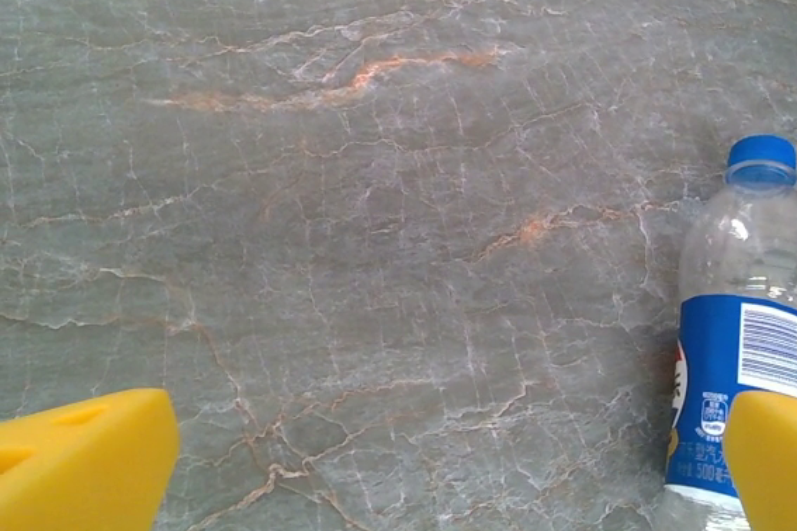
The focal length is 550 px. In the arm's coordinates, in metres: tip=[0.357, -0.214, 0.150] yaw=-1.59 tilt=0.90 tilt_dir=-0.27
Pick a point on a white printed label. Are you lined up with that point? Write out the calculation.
White printed label: pixel (773, 344)
Spot straight below the gripper: (353, 437)
Error right in the image ≈ 0.155 m
Error up in the image ≈ 0.032 m
Image right, in the arm's axes = (cos(yaw), sin(yaw)) = (cos(-1.59), sin(-1.59)) = (-0.019, -1.000)
Image up, in the arm's axes = (-sin(yaw), cos(yaw)) = (1.000, -0.019)
Move = error right × image right + error up × image up = 0.155 × (-0.019, -1.000) + 0.032 × (1.000, -0.019) = (0.029, -0.156) m
Target = tip + move = (0.357, -0.214) + (0.029, -0.156) = (0.386, -0.370) m
Length of the move = √(0.029² + (-0.156)²) = 0.159 m
Lined up (within 0.02 m)? 0.159 ≥ 0.02, so no
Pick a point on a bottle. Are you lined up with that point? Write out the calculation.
Bottle: pixel (756, 271)
Spot straight below the gripper: (353, 437)
Error right in the image ≈ 0.162 m
Error up in the image ≈ 0.063 m
Image right, in the arm's axes = (cos(yaw), sin(yaw)) = (cos(-1.59), sin(-1.59)) = (-0.019, -1.000)
Image up, in the arm's axes = (-sin(yaw), cos(yaw)) = (1.000, -0.019)
Move = error right × image right + error up × image up = 0.162 × (-0.019, -1.000) + 0.063 × (1.000, -0.019) = (0.060, -0.163) m
Target = tip + move = (0.357, -0.214) + (0.060, -0.163) = (0.417, -0.377) m
Length of the move = √(0.060² + (-0.163)²) = 0.174 m
Lined up (within 0.02 m)? 0.174 ≥ 0.02, so no
